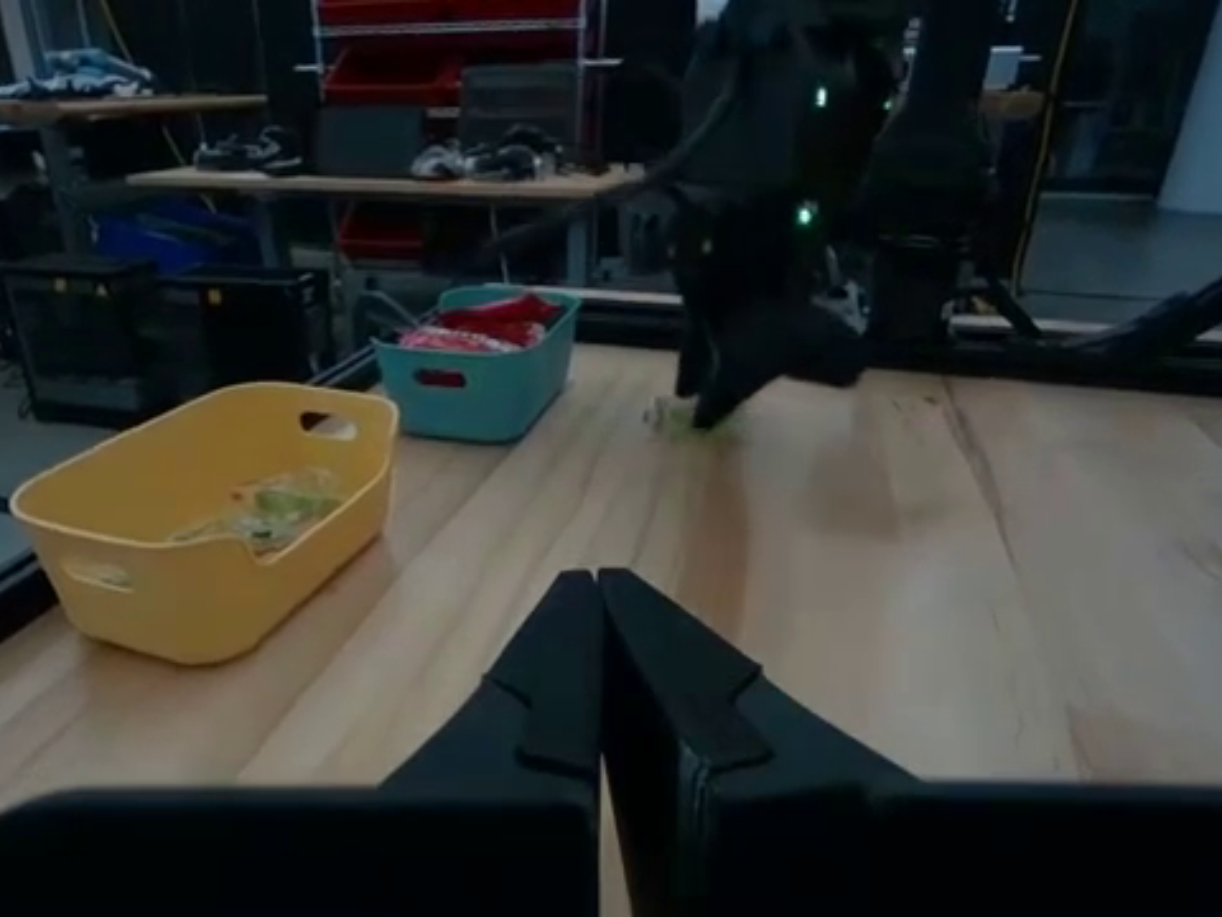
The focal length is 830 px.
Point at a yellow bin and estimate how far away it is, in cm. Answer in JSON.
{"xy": [182, 599], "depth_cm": 28.9}
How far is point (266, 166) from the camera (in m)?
2.751
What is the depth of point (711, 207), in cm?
39.6
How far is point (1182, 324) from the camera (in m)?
0.547
